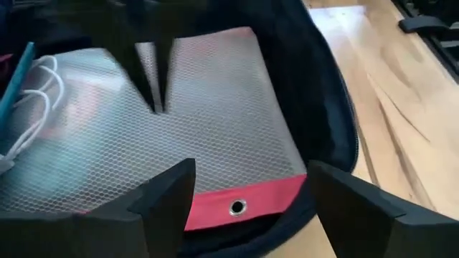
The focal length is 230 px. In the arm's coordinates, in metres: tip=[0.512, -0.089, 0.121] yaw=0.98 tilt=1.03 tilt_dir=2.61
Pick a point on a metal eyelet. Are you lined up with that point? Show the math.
Metal eyelet: at (237, 208)
Going straight down, the gripper lands at: (255, 226)
Error right in the picture ≈ -0.013 m
Error up in the picture ≈ 0.013 m
Picture right, in the arm's axes = (cos(yaw), sin(yaw)) = (cos(0.98), sin(0.98)) = (0.557, 0.830)
Picture up, in the arm's axes = (-sin(yaw), cos(yaw)) = (-0.830, 0.557)
Move = error right × picture right + error up × picture up = -0.013 × (0.557, 0.830) + 0.013 × (-0.830, 0.557) = (-0.018, -0.004) m
Target = tip + move = (0.512, -0.089) + (-0.018, -0.004) = (0.494, -0.093) m
Length of the move = √((-0.018)² + (-0.004)²) = 0.018 m
Lined up (within 0.02 m)? 0.018 < 0.02, so yes
